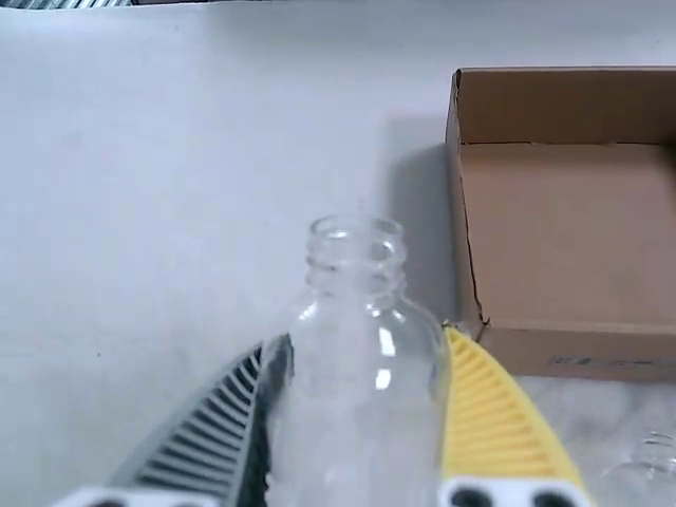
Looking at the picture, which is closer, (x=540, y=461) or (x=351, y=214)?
(x=540, y=461)

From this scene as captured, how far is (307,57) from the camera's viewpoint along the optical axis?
1.155 ft

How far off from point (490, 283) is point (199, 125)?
0.703ft

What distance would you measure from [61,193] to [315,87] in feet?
0.58

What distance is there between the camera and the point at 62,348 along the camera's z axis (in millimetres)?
237

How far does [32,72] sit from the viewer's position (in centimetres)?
38.5

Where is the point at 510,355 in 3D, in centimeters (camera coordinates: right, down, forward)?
(7.4, 4.3, 20.7)

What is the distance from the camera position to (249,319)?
236 millimetres

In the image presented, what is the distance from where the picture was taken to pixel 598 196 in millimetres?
276

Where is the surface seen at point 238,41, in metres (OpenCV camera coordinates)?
(-0.079, -0.166, 0.371)

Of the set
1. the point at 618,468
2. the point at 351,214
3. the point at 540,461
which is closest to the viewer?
the point at 540,461

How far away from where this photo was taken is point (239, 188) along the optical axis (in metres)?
0.28

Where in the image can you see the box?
[570, 342]

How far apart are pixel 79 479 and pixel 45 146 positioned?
0.759ft

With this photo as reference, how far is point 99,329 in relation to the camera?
24.0cm

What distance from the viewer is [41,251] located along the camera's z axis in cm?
27.1

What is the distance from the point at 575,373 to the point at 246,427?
0.17m
